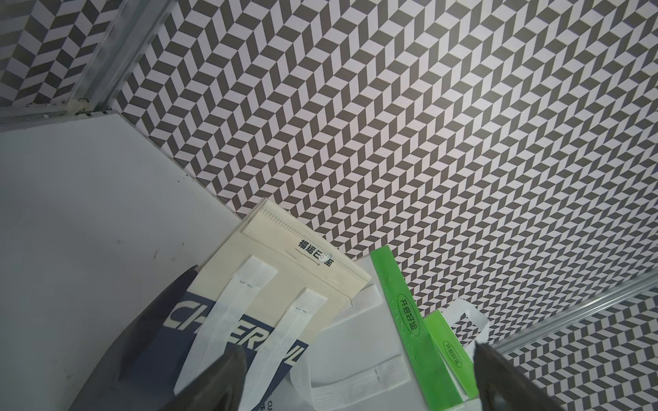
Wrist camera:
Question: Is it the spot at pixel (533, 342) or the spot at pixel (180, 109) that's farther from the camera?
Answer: the spot at pixel (533, 342)

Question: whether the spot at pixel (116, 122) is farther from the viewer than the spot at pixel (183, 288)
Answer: yes

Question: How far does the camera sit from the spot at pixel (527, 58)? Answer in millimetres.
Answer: 413 mm

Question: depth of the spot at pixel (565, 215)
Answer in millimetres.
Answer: 572 mm

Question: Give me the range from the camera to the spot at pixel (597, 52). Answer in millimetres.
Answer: 409 mm

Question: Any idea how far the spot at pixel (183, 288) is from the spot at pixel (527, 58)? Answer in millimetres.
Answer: 596 mm

